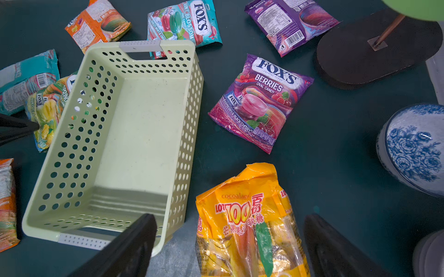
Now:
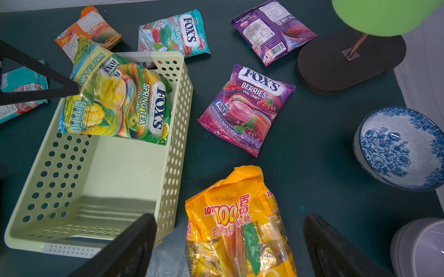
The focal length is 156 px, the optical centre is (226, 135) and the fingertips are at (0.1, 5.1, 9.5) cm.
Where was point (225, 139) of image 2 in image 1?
[237, 134]
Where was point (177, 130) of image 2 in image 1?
[188, 124]
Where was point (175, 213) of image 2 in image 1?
[185, 208]
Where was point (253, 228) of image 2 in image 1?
[265, 229]
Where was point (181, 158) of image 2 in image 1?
[191, 152]
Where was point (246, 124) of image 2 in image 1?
[259, 119]
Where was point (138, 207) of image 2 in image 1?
[149, 200]
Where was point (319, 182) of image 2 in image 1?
[336, 183]
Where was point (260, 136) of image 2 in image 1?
[274, 131]
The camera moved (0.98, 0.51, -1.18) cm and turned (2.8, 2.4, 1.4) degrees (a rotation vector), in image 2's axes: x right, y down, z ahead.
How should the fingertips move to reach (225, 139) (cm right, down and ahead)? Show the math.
Match in image 1: (237, 134)
Lens distortion: small
Corrected for the turn = (237, 134) rotated by (-2.8, -2.4, -1.4) degrees = (231, 141)
Shift in x = 231 - 225 = 6 px, too small to triangulate
Estimated depth: about 30.0 cm
Right of the camera = (x - centre x) * depth / focal length = (225 - 226) * 30.0 / 156 = -0.2 cm
Down from the camera = (y - centre y) * depth / focal length = (139 - 135) * 30.0 / 156 = 0.8 cm
Offset = (right, down, depth) - fingertips = (-0.2, 0.8, 30.0) - (0.1, 5.1, 9.5) = (-0.3, -4.3, 20.5) cm
Would the fingertips close on that exact spot? no
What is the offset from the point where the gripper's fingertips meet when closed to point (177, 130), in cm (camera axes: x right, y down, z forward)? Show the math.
Match in image 1: (188, 124)
Lens distortion: small
Corrected for the turn = (188, 124) rotated by (-2.8, -2.4, -1.4) degrees = (181, 133)
Shift in x = 181 - 177 = 4 px, too small to triangulate
Estimated depth: about 27.1 cm
Right of the camera = (x - centre x) * depth / focal length = (177 - 226) * 27.1 / 156 = -8.5 cm
Down from the camera = (y - centre y) * depth / focal length = (130 - 135) * 27.1 / 156 = -0.9 cm
Offset = (right, down, depth) - fingertips = (-8.5, -0.9, 27.1) - (0.1, 5.1, 9.5) = (-8.6, -6.0, 17.6) cm
Would the fingertips close on that exact spot? no
